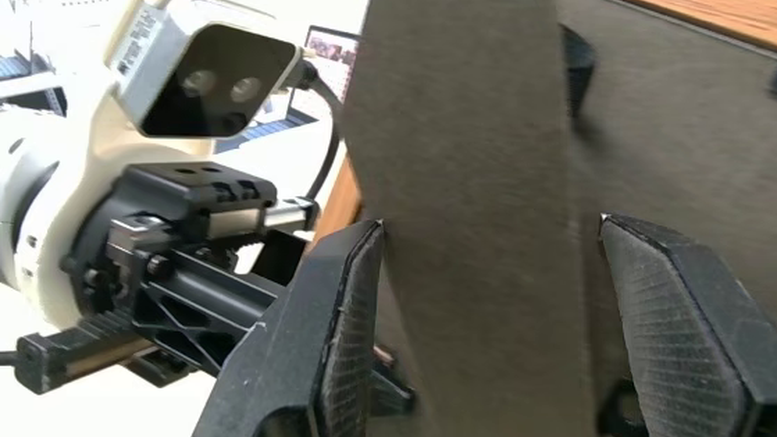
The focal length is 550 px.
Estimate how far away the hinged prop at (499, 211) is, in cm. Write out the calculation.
True size: about 3.4 cm
Edge pixels: (386, 221), (570, 205)
Size in the image = sqrt((570 - 386)^2 + (221 - 205)^2) = 185 px
Distance = focal length * true size / size in the image = 550 * 3.4 / 185 = 10.1 cm
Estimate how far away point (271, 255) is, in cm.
18.7
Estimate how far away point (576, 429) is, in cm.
10.9
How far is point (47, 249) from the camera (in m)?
0.146
